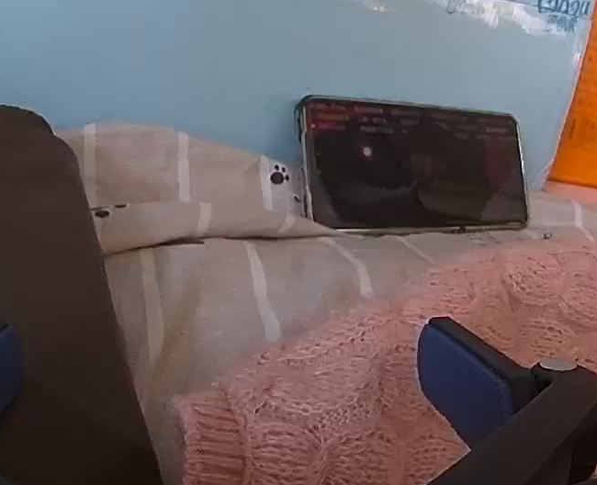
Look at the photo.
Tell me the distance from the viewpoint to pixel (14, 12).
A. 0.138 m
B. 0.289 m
B
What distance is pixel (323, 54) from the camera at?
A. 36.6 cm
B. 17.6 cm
A
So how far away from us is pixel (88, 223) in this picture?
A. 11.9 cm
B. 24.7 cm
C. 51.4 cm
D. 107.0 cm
B
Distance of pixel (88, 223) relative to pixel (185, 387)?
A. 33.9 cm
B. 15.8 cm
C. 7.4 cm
C
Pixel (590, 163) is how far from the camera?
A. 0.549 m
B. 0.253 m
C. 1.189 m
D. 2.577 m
A
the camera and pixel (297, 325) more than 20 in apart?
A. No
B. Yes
A
